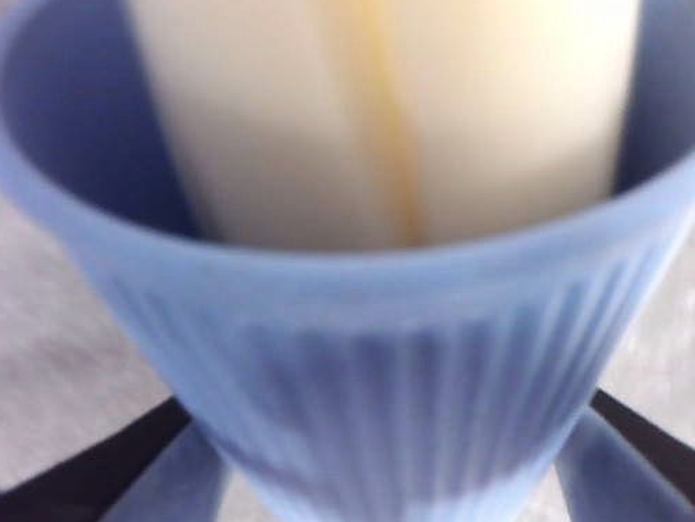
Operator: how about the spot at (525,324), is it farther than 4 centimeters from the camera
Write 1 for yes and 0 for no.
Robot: 1
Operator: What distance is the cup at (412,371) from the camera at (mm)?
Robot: The depth is 67 millimeters.
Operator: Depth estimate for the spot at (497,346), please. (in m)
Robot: Depth: 0.065 meters.
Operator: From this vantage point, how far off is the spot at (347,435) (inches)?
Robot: It's 3.0 inches away.
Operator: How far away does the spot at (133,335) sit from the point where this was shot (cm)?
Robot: About 7.5 centimeters from the camera.
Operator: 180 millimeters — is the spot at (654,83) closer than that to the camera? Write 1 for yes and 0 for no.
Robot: 1
